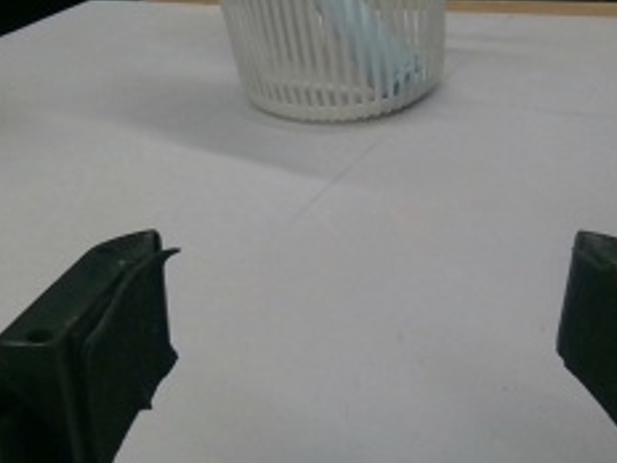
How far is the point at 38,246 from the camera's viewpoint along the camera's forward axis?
0.272 m

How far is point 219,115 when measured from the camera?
0.360 meters

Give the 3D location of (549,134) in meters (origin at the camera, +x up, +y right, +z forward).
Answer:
(0.047, 0.117, 0.280)

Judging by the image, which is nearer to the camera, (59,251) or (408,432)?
(408,432)

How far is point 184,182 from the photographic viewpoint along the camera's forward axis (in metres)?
0.298

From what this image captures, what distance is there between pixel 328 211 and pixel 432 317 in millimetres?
80

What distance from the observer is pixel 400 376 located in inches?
6.95

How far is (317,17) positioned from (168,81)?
17.1 centimetres

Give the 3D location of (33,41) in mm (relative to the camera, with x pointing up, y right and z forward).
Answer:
(185, -268, 572)

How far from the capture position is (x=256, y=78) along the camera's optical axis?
13.30 inches

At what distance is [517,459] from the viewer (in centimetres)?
14.9

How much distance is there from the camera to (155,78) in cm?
43.7

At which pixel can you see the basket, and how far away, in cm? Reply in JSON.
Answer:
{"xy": [331, 22], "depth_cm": 29.3}

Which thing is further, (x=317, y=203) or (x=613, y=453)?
(x=317, y=203)

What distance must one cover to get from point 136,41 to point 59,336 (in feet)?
1.654

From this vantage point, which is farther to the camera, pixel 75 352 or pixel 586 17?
pixel 586 17

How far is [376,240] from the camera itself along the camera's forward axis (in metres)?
0.233

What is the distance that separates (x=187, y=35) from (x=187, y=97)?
0.477 feet
